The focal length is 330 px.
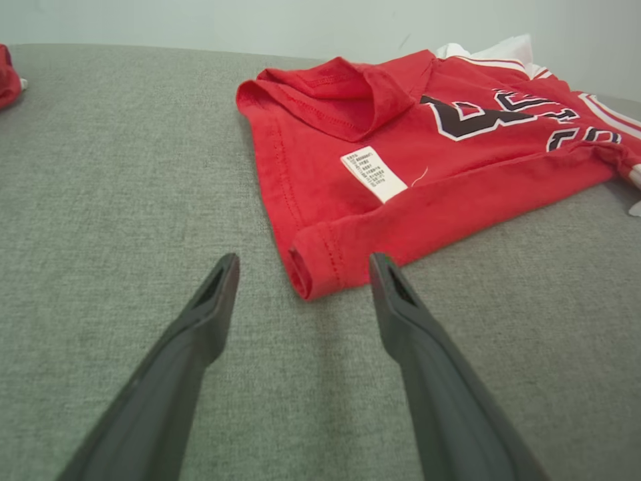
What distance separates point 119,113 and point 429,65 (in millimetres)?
274

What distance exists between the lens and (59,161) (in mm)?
170

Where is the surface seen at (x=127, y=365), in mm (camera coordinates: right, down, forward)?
(-71, 46, 113)

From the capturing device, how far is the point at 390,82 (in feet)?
0.699

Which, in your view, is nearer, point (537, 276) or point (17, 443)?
point (17, 443)

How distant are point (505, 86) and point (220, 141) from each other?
12.14 inches

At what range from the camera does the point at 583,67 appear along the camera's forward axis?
65.1 cm

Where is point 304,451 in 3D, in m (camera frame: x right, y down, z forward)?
(-0.006, 0.073, 0.108)

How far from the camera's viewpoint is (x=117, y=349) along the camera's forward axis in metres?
0.116

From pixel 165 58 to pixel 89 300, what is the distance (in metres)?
0.271

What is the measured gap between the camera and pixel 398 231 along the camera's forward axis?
16.2 centimetres

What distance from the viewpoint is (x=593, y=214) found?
0.218 meters

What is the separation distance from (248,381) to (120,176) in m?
0.130

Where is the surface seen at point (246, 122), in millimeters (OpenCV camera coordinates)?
(-51, -81, 222)

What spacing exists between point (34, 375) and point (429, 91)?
34.7 cm

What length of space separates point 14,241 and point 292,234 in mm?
126

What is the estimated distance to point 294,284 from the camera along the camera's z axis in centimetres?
14.1

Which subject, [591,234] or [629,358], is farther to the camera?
[591,234]

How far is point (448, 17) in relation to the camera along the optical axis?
1.835 ft

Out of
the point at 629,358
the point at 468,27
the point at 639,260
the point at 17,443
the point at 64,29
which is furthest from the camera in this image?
the point at 468,27

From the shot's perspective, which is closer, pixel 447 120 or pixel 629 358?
pixel 629 358

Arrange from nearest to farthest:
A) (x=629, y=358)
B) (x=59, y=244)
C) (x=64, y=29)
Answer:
(x=59, y=244)
(x=629, y=358)
(x=64, y=29)

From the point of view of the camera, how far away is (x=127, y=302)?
0.127 metres
